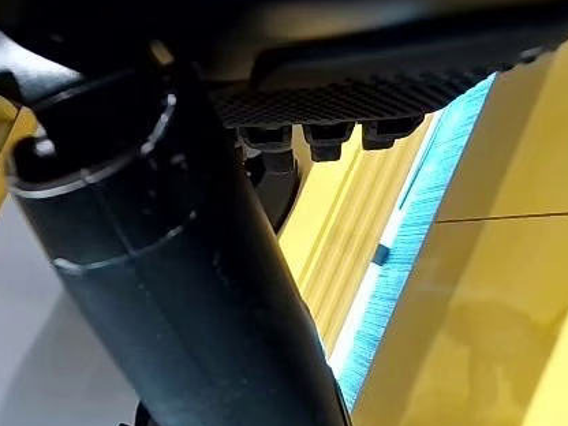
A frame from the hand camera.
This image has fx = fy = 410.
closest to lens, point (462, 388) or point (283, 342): point (283, 342)
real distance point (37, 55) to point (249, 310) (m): 0.043
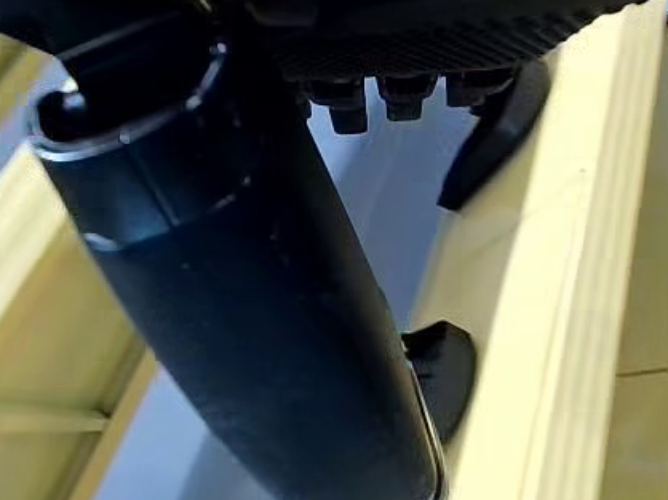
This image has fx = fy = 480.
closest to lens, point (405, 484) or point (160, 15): point (160, 15)
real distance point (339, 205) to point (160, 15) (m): 0.032
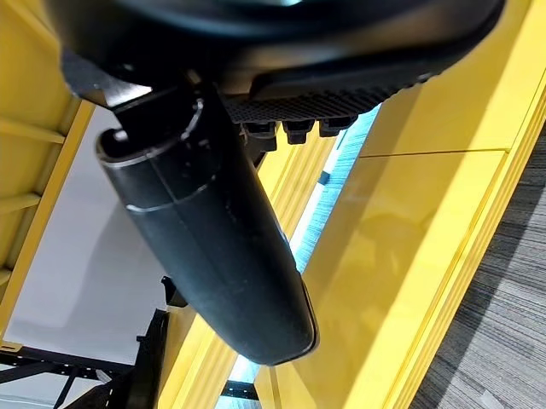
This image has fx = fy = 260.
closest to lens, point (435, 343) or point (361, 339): point (435, 343)
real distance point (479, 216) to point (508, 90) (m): 0.267
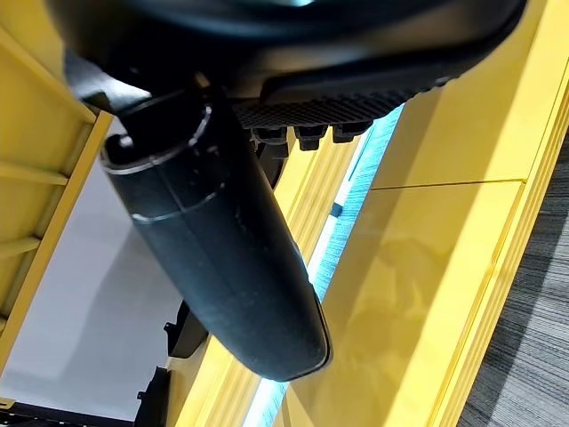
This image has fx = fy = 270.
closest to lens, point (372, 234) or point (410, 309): point (410, 309)
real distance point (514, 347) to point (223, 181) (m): 0.773
